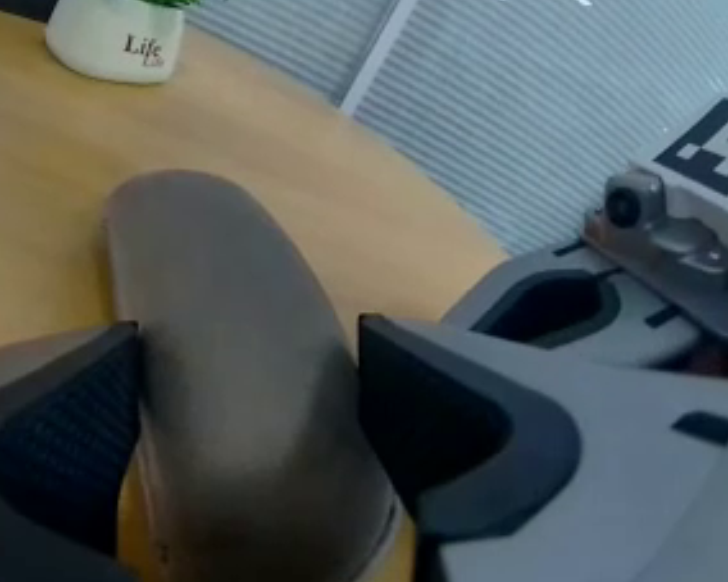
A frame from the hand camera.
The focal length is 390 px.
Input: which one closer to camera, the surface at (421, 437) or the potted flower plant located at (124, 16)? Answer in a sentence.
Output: That would be the surface at (421, 437).
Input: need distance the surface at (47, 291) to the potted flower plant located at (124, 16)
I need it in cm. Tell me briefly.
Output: ~24 cm
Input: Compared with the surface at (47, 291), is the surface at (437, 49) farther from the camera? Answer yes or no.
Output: yes
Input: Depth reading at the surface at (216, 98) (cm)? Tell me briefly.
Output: 35 cm.
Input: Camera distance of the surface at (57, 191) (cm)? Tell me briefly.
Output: Approximately 15 cm.
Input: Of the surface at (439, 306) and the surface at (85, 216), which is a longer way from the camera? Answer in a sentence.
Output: The surface at (439, 306) is the farther one.
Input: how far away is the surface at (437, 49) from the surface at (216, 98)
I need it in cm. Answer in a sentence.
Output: The distance is about 55 cm.
